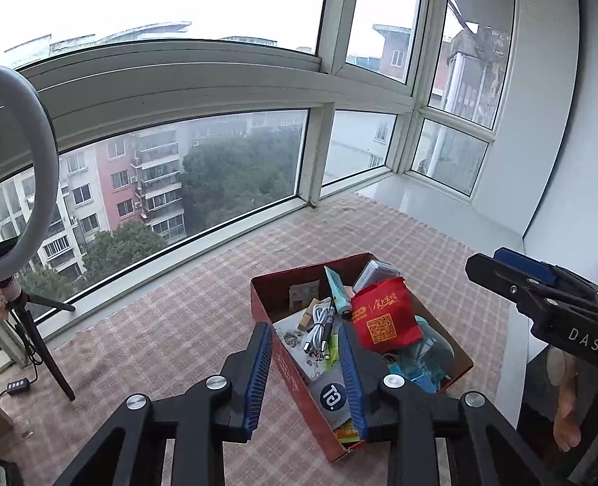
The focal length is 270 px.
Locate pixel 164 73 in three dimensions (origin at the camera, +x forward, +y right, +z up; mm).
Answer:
(319, -204, 260)

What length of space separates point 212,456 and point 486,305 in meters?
0.73

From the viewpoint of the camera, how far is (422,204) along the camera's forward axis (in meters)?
1.04

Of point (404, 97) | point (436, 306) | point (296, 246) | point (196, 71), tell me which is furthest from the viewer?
point (404, 97)

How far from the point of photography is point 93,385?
11.82 inches

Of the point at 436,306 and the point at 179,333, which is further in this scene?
the point at 436,306

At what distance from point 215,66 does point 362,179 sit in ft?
2.77

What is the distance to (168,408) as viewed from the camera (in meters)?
0.07

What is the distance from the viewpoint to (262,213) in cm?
76.1

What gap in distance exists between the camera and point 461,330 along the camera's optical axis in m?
0.49

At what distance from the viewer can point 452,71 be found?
0.98 m

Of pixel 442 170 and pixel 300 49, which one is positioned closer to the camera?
pixel 300 49

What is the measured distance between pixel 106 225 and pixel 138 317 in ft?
0.61

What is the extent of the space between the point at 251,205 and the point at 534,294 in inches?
27.32

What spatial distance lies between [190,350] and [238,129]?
474 millimetres

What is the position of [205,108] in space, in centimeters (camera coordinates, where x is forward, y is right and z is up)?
(44.1, -17.4, 25.1)

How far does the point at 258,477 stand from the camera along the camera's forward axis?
24.9 cm

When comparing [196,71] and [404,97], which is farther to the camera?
[404,97]

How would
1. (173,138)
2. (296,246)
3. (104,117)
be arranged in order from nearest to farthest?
(104,117) < (173,138) < (296,246)

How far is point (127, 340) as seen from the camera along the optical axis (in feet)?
1.27

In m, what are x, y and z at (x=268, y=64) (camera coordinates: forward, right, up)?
(0.512, -0.071, 0.401)

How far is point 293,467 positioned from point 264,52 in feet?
2.47

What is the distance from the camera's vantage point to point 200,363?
384 mm
